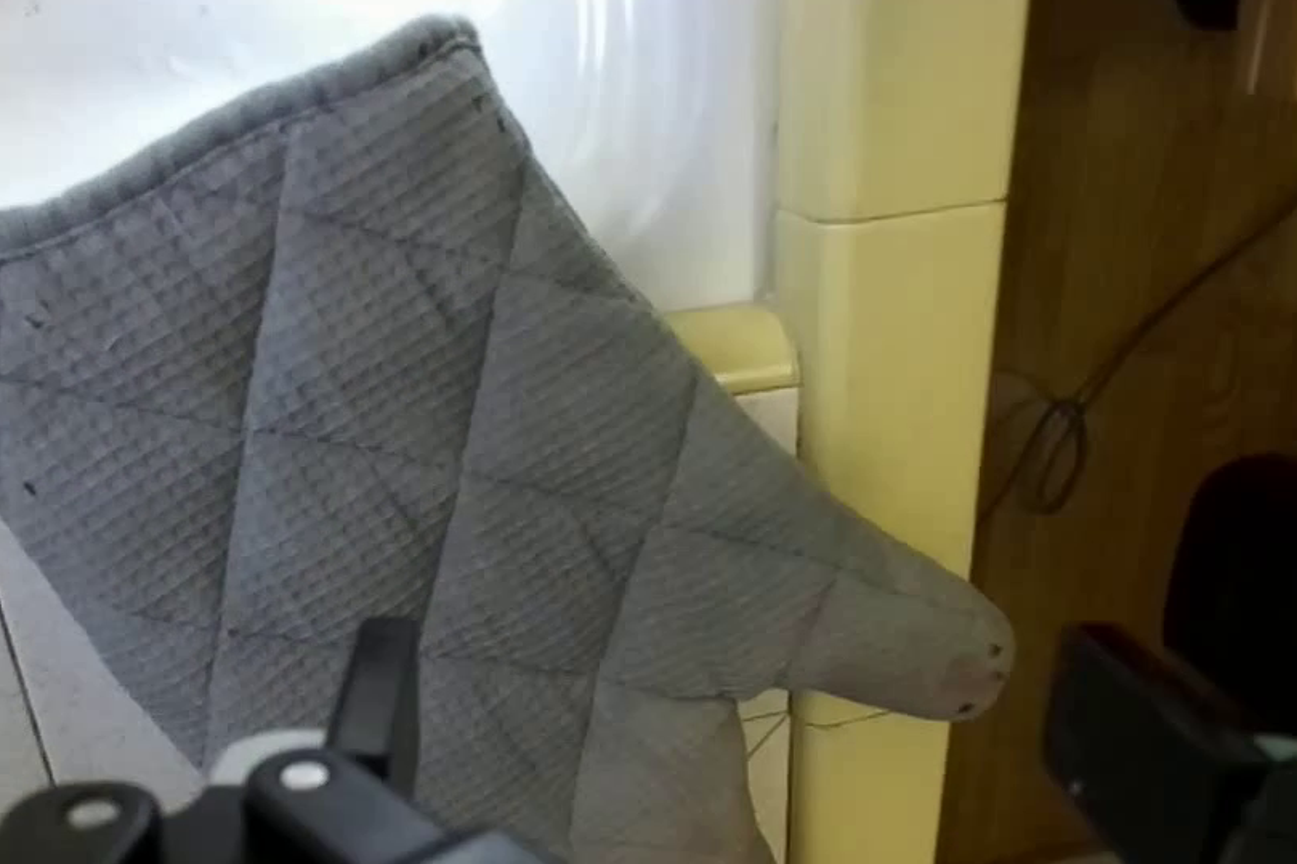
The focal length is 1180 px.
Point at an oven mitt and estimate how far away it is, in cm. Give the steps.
Location: (308, 388)
Edge pixels: (116, 676), (593, 245)
Apparent size = √((593 - 116)² + (676 - 245)²) = 643 px
True size ≈ 14.7 cm
Depth = focal length · true size / apparent size = 1180 · 14.7 / 643 = 27.0 cm
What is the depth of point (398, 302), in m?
0.250
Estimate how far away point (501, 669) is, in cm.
28.9
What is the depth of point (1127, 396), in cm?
139.5
